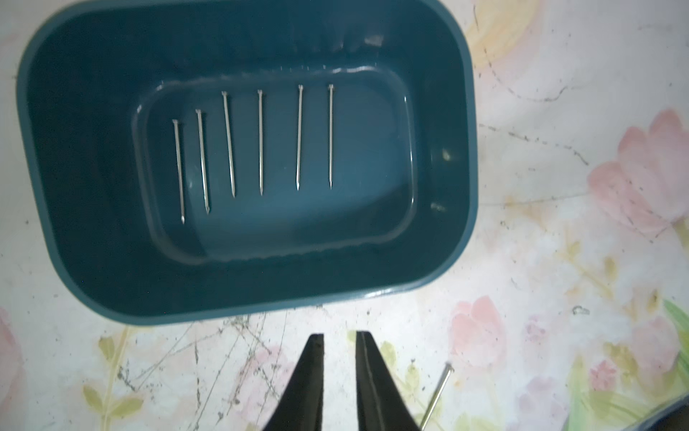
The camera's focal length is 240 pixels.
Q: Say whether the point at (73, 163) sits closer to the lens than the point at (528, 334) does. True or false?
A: true
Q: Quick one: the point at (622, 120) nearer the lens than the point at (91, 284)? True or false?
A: false
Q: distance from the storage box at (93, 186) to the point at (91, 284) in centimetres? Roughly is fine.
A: I get 6 centimetres.
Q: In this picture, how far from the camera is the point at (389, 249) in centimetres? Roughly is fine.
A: The point at (389, 249) sits about 20 centimetres away.
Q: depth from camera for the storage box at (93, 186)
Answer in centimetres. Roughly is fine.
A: Somewhere near 15 centimetres.
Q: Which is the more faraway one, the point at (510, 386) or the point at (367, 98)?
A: The point at (510, 386).
